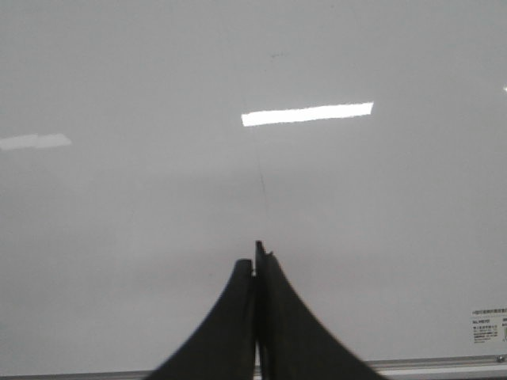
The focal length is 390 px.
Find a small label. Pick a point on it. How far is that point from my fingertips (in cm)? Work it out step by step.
Where the fingertips would meet: at (261, 287), depth ≈ 11.7 cm
Small label: at (489, 324), depth ≈ 30.5 cm
Ahead = object depth - fingertip depth = 30.5 - 11.7 = 18.8 cm
Right of the fingertips ≈ 18.2 cm
Down from the fingertips ≈ 8.0 cm
Total distance = sqrt(ahead^2 + right^2 + down^2) = sqrt(18.8^2 + 18.2^2 + 8.0^2) = 27.4 cm
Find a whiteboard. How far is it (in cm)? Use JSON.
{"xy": [120, 238], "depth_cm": 31.7}
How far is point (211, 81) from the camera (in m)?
0.31
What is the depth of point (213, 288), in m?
0.32
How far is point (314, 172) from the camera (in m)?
0.31
